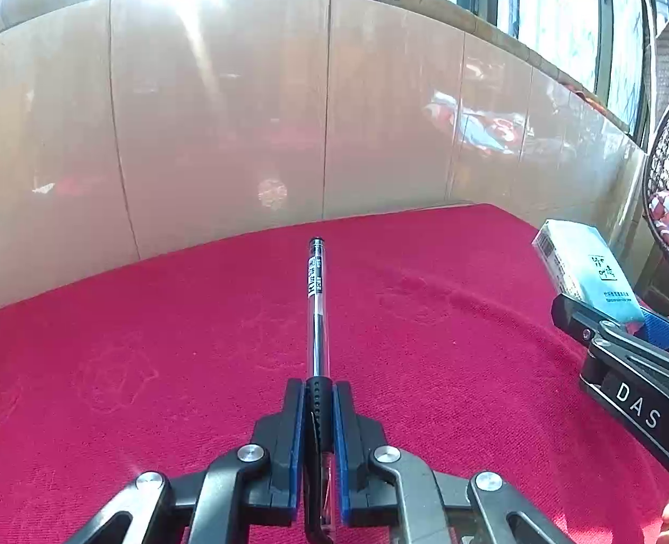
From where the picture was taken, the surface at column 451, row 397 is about 168 millimeters away.
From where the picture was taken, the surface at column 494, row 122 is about 426 millimeters away.
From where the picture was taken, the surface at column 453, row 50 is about 330 millimeters away.
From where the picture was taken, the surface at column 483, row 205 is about 429 millimeters away.
